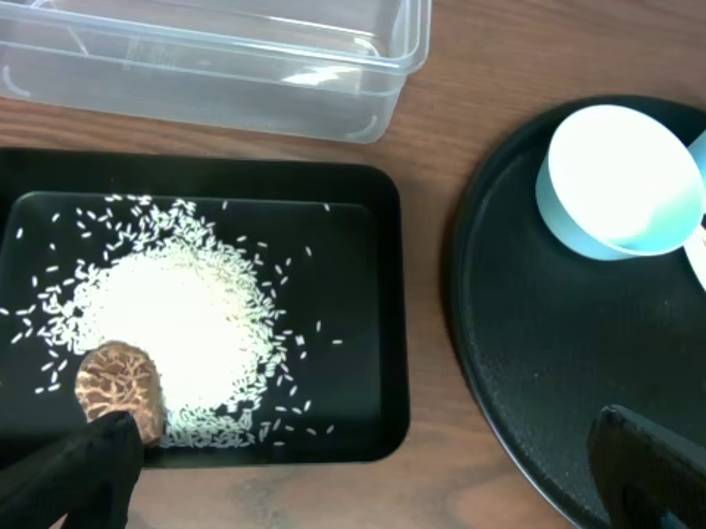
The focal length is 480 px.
Someone sees this photo directly on a screen. Which half, right or left, should they look at to find the shallow black tray seen at x=587, y=335?
=> right
Left or right: which direction should I push the shallow black tray seen at x=587, y=335 to close its gap with the photo's centre line?
=> left
